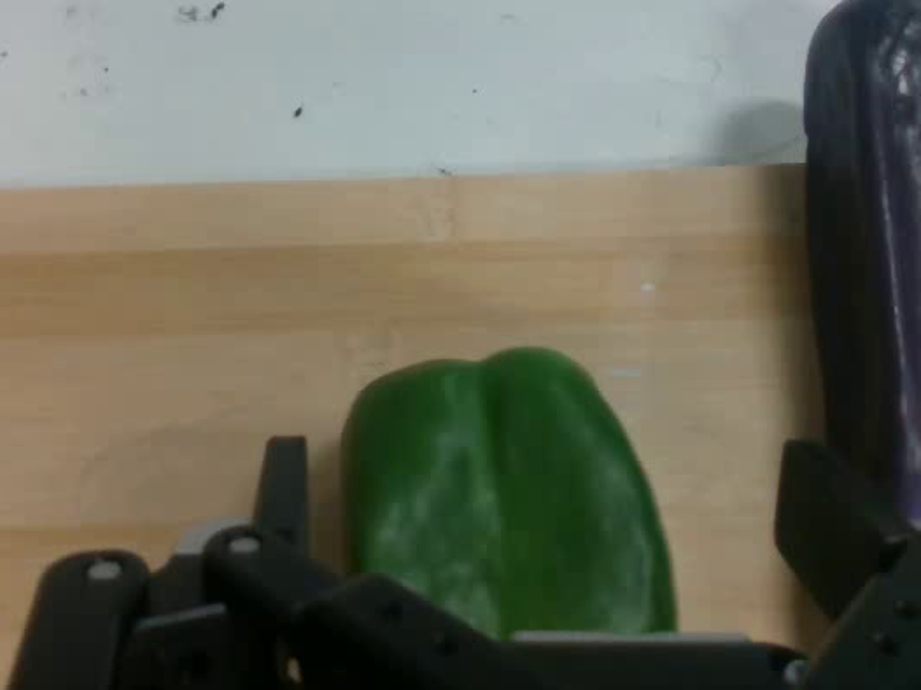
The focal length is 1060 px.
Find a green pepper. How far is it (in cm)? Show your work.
Location: (494, 487)
Endpoints: (344, 498), (649, 488)
Apparent size = √((649 - 344)² + (498 - 488)²) = 305 px
True size ≈ 5.9 cm
Depth = focal length × true size / apparent size = 1060 × 5.9 / 305 = 20.5 cm
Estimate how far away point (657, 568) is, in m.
0.20
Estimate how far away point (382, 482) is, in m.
0.21
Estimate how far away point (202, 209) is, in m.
0.28
